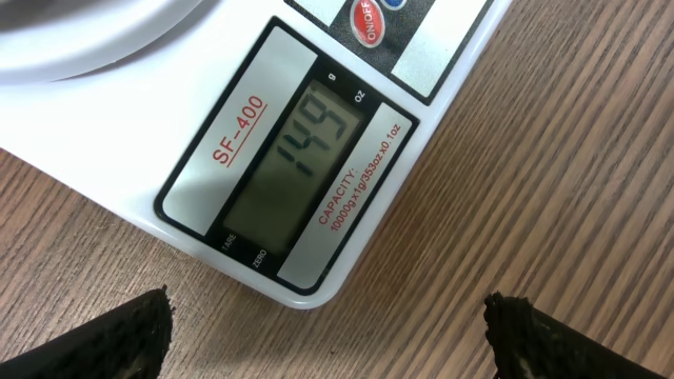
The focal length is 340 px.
**Question:** fingers to the display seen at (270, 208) how far
[A] 0.154 m
[B] 0.320 m
[C] 0.074 m
[D] 0.035 m
**Answer:** D

**Question:** Work out how far left or right the scale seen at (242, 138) is from the claw.
[A] 0.027 m to the right
[B] 0.027 m to the left
**Answer:** B

**Question:** How far forward along the gripper's pointing direction does the scale sit relative to the gripper's fingertips?
[A] 0.026 m
[B] 0.054 m
**Answer:** A

